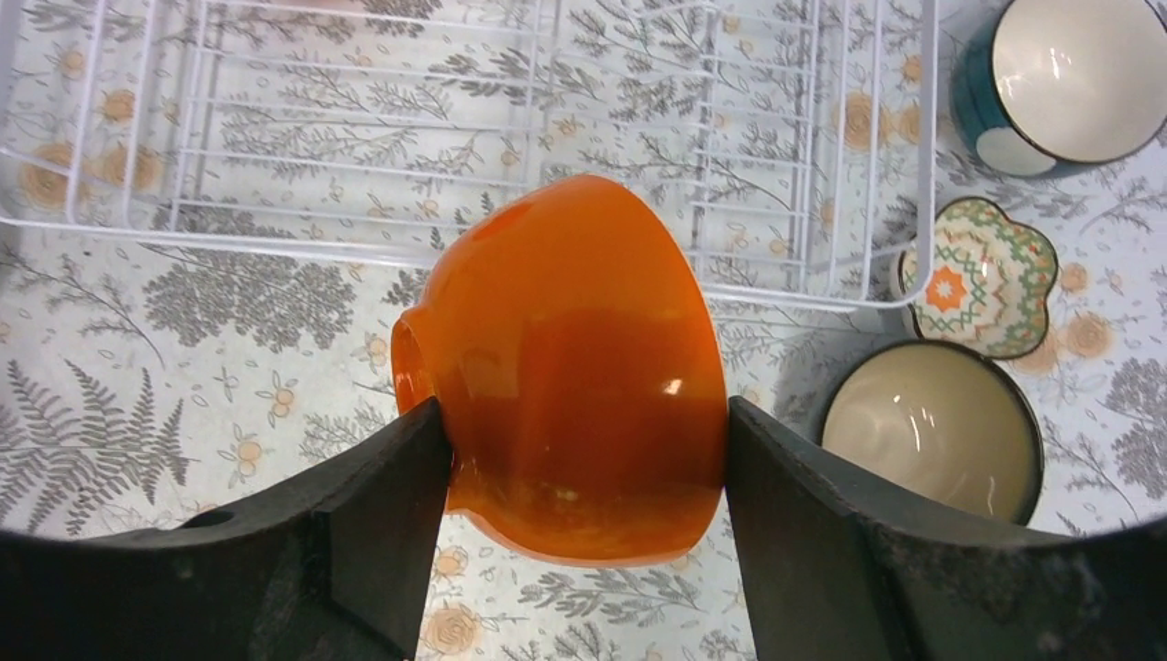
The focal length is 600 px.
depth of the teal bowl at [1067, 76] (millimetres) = 364
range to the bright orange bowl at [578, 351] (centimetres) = 12.6
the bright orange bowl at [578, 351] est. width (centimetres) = 6.5
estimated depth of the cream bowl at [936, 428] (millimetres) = 339
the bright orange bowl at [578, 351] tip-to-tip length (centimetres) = 9.1
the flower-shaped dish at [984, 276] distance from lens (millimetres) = 360
